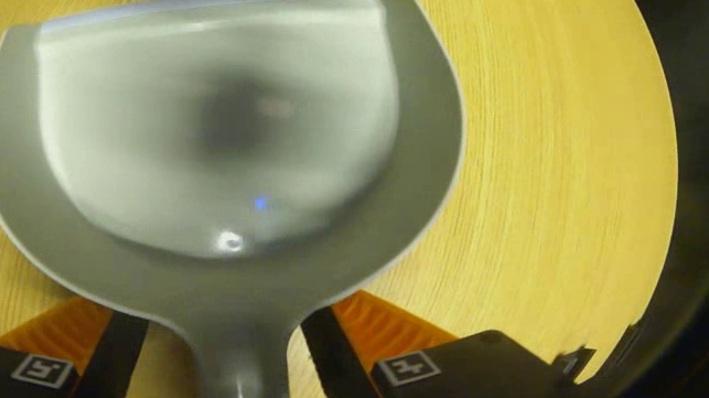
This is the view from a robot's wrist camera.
Prompt: How far away from the viewer does point column 310, row 385 sit (centimetres)? Just the number.
Response: 15.5

Prompt: How far is point column 167, row 387 from where the picture was taken (centimetres)? Just the number.
Response: 13.6

Prompt: Checking: how far is point column 110, row 170 from my camera right now (centimetres)? Just the number.
Response: 12.9

Prompt: Estimate depth: point column 308, row 35. I need it in centimetres. Just the number.
Response: 15.3

Prompt: How far into the scene is point column 108, row 210, counting from the camera (centimetres)? Just the number.
Response: 12.9

